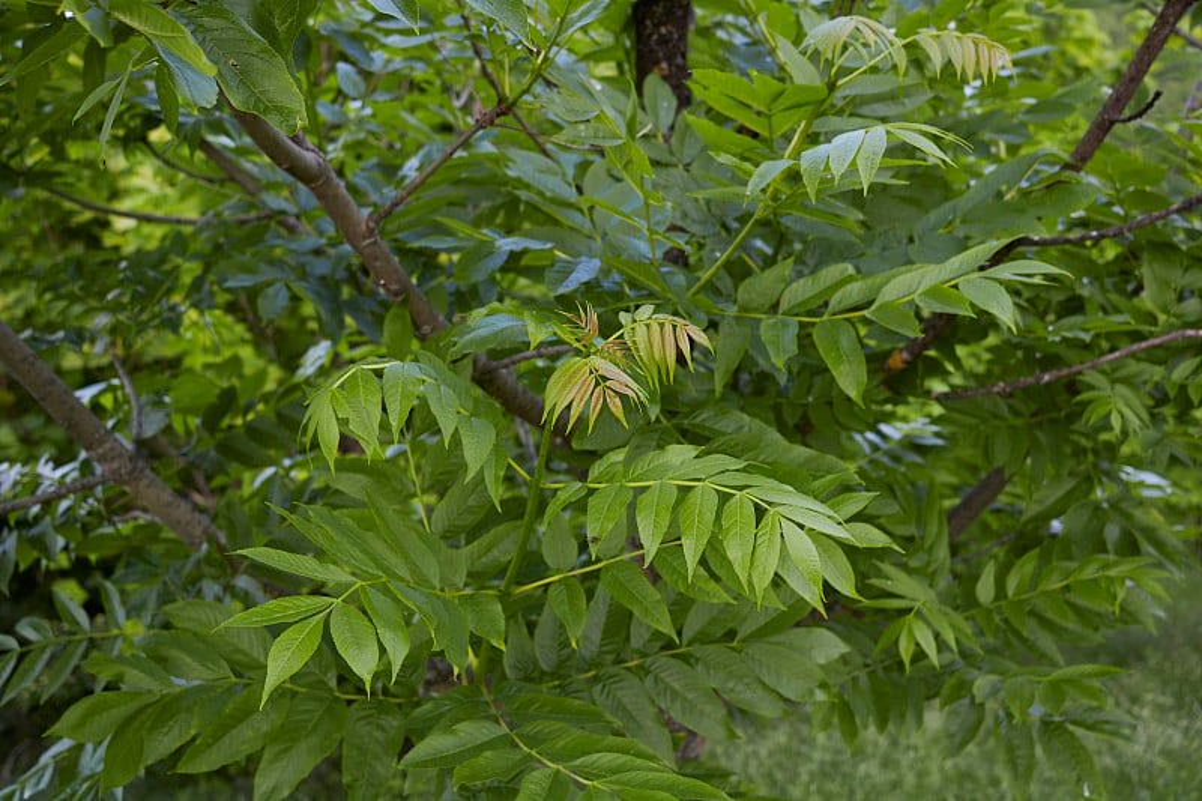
The leaf stem at pixel (529, 510) closer than 2 meters to the lens? Yes or no?
Answer: Yes.
Report the depth value at the tree branch at pixel (379, 254).
Answer: Its depth is about 1.33 meters.
Quick one: depth of the spot at pixel (1082, 459)?
Answer: Roughly 1.74 meters from the viewpoint.
is the pointed leaflet at pixel (280, 610) closer than 2 meters to the camera
Yes or no?
Answer: Yes.
Now find how far the tree branch at pixel (379, 254) is from the spot at pixel (661, 687).
Answer: Around 0.41 meters.
